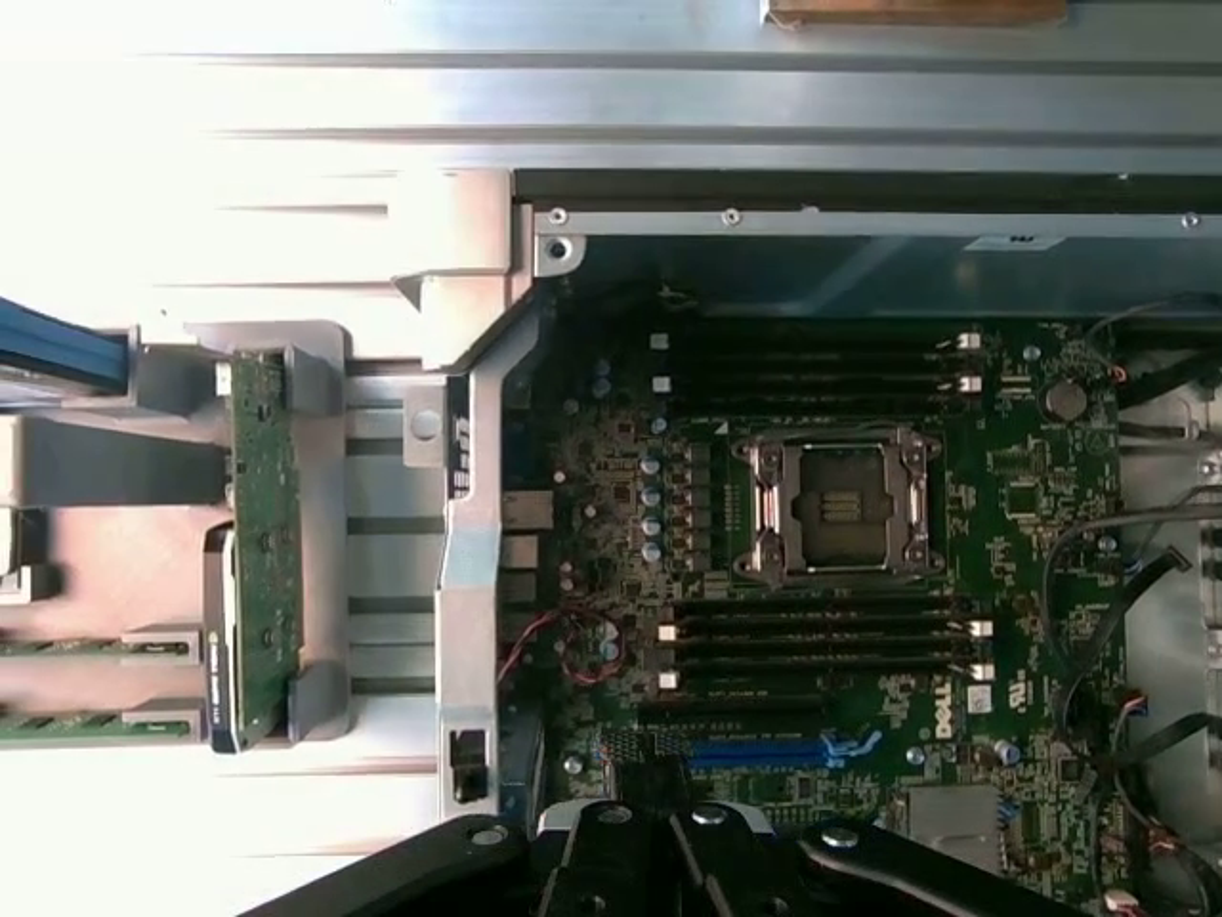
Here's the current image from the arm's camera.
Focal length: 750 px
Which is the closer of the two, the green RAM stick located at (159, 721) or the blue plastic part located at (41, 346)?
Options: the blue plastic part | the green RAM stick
the blue plastic part
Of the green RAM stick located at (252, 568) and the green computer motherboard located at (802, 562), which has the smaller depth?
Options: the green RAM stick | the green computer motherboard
the green RAM stick
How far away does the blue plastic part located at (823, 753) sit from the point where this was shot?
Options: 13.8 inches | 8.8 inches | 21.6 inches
13.8 inches
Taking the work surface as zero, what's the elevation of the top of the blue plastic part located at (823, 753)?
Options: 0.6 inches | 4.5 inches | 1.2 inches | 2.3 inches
1.2 inches
